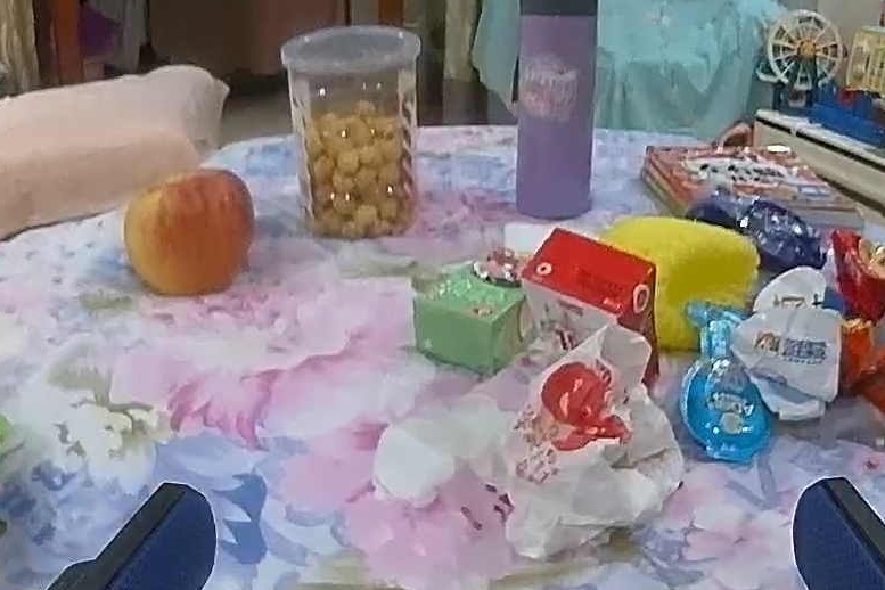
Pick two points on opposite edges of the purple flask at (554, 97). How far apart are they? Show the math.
Real size ≈ 6.1 cm
Edge pixels: (516, 97), (594, 99)
Apparent size = sqrt((594 - 516)^2 + (99 - 97)^2) = 78 px
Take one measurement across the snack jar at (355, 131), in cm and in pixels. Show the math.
Real size ≈ 8.9 cm
Edge pixels: (295, 137), (414, 127)
Apparent size = sqrt((414 - 295)^2 + (137 - 127)^2) = 119 px
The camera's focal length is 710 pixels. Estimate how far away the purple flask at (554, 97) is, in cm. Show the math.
Depth = focal length * real size / apparent size = 710 * 6.1 / 78 = 55.5 cm
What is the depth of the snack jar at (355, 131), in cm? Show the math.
Depth = focal length * real size / apparent size = 710 * 8.9 / 119 = 53.1 cm
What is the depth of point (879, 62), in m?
1.704
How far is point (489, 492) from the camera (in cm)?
28.2
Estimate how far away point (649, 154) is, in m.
0.662
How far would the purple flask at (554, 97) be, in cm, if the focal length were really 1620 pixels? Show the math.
Depth = focal length * real size / apparent size = 1620 * 6.1 / 78 = 126.7 cm
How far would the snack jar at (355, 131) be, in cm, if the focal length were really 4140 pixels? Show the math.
Depth = focal length * real size / apparent size = 4140 * 8.9 / 119 = 309.6 cm
